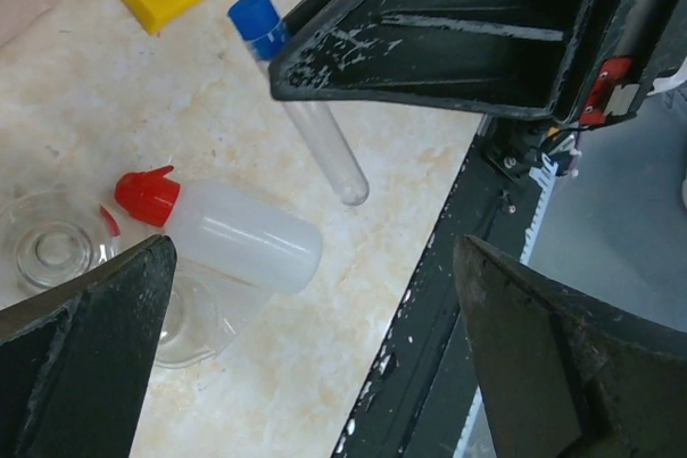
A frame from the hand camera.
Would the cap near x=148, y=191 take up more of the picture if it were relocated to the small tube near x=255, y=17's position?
Yes

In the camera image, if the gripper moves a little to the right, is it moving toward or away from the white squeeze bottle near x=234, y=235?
Away from

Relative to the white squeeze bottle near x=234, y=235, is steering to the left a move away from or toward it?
Toward

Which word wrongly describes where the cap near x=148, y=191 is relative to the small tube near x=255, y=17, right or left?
Right

